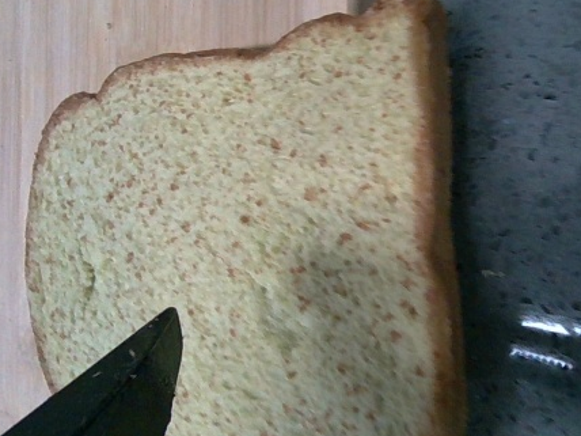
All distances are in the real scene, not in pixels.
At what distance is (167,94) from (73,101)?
0.038 metres

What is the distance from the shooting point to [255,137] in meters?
0.134

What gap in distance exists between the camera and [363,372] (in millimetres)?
116

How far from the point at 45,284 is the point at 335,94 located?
0.119 metres

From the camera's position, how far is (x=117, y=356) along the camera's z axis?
88 mm

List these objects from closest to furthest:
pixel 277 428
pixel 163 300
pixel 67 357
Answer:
pixel 277 428 → pixel 163 300 → pixel 67 357

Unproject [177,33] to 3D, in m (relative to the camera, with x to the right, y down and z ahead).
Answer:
(-0.034, -0.056, 0.165)

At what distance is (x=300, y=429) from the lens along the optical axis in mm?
126

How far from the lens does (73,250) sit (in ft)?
0.571

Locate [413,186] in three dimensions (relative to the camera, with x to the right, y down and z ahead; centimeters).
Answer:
(2.5, -0.6, 10.8)

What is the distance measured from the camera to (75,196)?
174 mm

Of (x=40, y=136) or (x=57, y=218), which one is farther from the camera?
(x=40, y=136)

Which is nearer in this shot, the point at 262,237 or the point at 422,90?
the point at 422,90

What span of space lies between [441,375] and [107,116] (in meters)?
0.118

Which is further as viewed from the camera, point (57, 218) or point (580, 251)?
point (57, 218)

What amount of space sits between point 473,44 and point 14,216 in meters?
0.181

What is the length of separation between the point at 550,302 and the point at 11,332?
0.651 feet

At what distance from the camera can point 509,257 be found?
125 mm

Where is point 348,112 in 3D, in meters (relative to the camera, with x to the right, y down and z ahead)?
(0.013, -0.023, 0.117)

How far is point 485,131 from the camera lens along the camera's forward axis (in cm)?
12.8

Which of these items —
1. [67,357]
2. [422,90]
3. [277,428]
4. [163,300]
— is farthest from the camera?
[67,357]

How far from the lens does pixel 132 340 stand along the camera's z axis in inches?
3.66

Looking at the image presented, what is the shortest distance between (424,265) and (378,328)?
17 millimetres
